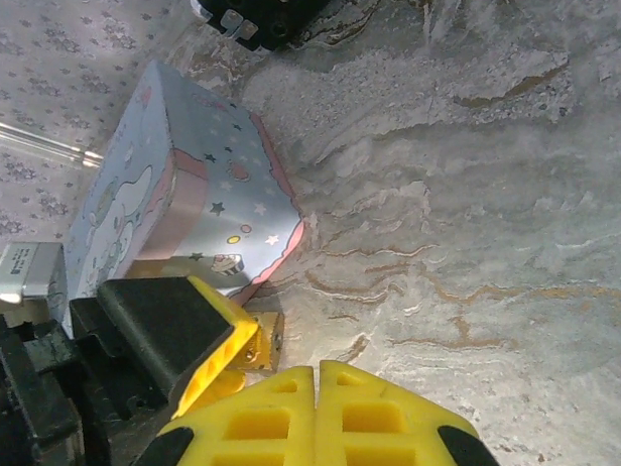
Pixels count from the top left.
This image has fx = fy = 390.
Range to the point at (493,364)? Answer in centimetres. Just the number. 12.3
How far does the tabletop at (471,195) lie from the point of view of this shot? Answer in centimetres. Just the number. 14.3
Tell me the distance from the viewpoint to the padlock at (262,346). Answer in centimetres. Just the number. 19.4
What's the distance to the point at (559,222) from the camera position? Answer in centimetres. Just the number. 11.9
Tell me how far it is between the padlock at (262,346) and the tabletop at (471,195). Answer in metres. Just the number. 0.119
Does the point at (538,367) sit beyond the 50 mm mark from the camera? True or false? true
